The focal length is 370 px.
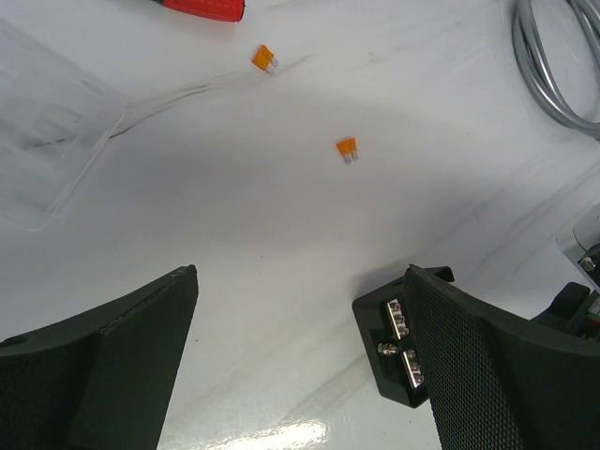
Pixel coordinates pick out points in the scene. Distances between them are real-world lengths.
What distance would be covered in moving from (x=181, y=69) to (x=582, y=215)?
1.765 feet

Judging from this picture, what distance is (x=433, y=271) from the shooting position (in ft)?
1.021

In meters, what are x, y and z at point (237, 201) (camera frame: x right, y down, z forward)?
(-0.045, -0.018, 0.263)

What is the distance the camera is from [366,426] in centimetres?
28.5

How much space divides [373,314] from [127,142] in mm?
210

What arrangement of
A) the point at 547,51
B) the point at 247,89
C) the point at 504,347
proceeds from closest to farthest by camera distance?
1. the point at 504,347
2. the point at 247,89
3. the point at 547,51

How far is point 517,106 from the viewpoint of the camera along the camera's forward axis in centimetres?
46.4

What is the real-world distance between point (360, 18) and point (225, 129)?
0.192 m

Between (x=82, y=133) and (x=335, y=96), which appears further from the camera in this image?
(x=335, y=96)

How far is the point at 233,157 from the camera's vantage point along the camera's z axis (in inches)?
10.50

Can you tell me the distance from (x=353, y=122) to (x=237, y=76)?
0.358ft

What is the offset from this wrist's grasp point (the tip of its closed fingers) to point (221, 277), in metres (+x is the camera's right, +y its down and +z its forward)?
(-0.047, 0.017, 0.100)

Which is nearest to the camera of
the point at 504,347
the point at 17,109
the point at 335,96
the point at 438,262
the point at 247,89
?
the point at 504,347

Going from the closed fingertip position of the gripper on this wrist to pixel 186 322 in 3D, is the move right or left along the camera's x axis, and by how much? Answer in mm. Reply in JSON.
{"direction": "left", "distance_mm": 37}

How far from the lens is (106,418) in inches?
3.28

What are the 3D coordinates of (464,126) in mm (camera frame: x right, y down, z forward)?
(181, -111, 403)

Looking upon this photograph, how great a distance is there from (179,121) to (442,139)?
0.267 metres

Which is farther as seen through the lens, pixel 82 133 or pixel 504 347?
pixel 82 133

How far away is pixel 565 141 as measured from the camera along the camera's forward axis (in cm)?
50.9

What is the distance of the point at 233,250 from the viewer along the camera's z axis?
0.256 m

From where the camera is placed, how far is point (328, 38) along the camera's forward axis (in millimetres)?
328

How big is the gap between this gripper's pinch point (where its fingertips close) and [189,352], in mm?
121

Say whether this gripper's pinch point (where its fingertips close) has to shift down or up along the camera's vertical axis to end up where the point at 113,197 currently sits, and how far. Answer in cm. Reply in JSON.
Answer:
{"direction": "up", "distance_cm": 3.6}

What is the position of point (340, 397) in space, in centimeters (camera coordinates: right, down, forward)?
(3.1, 13.0, 27.8)

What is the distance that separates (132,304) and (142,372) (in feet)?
0.063

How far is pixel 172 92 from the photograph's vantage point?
252mm
